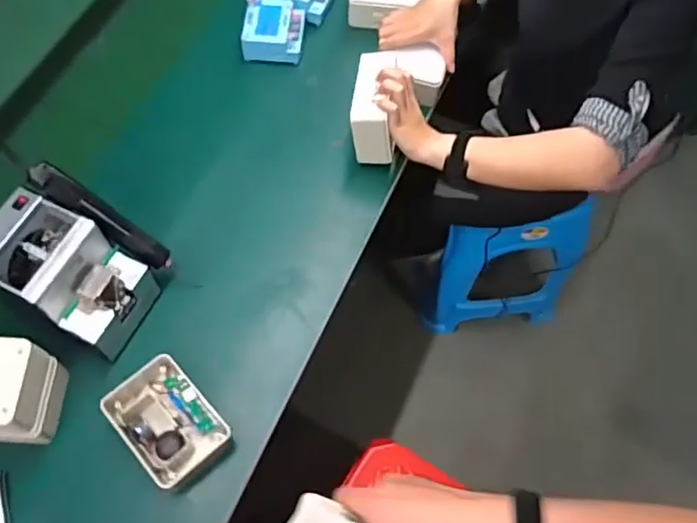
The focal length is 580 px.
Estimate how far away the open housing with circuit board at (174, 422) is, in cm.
73.8
